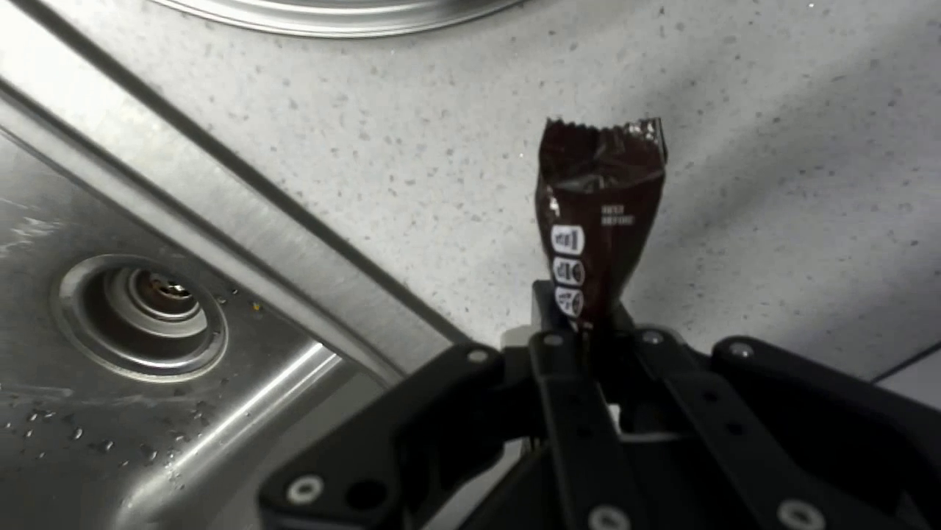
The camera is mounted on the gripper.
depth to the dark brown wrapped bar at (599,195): 125 mm
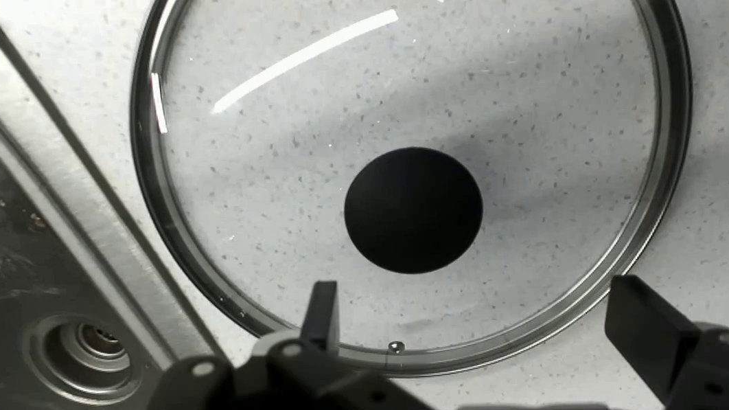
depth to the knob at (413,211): 209 mm
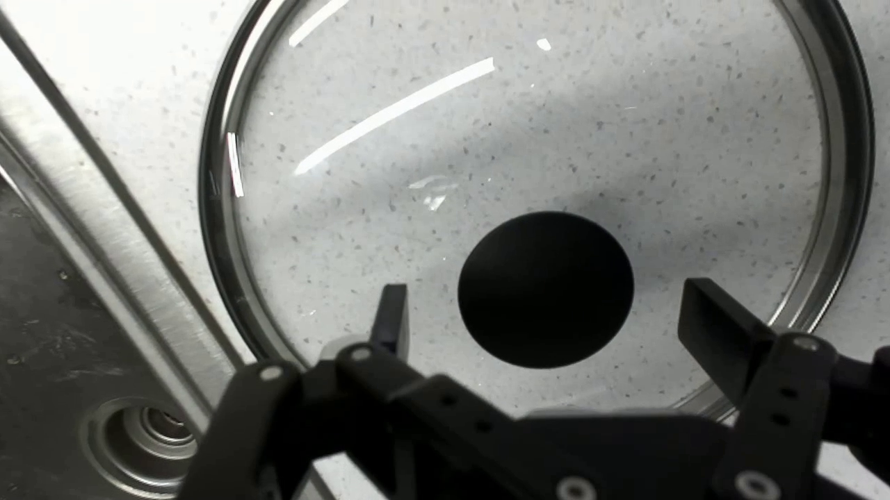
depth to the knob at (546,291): 167 mm
